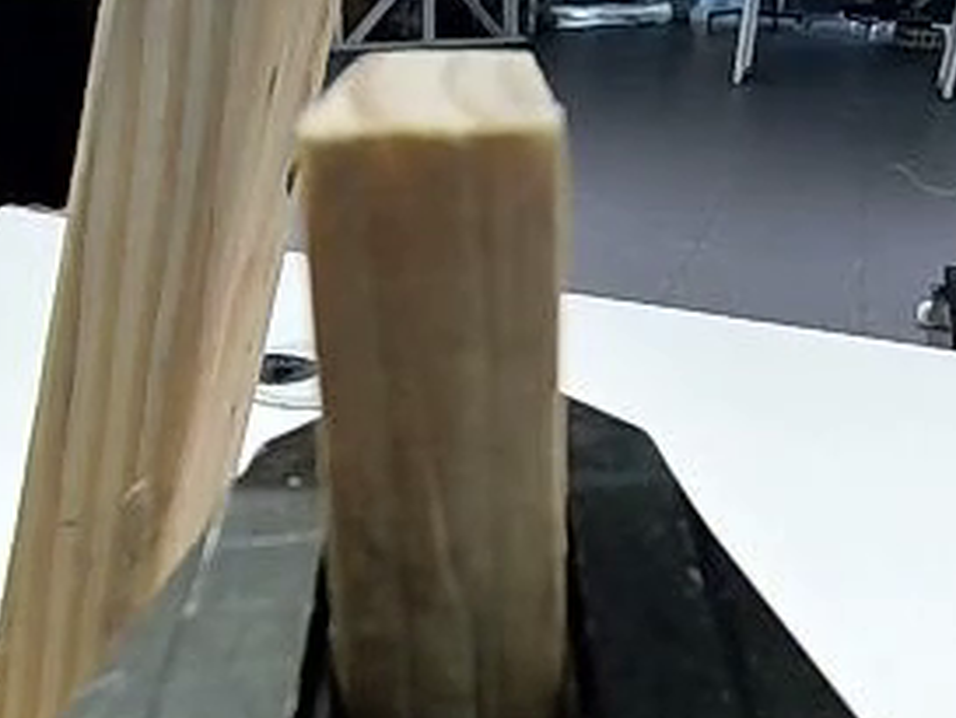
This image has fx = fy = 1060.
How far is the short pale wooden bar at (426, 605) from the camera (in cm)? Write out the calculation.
True size ≈ 1.4 cm
Endpoints: (330, 605), (565, 605)
Size in pixels = 565 - 330 = 235 px
Depth = focal length × true size / size in pixels = 1060 × 1.4 / 235 = 6.3 cm
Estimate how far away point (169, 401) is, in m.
0.103
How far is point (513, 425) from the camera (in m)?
0.060
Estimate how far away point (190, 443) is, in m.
0.108
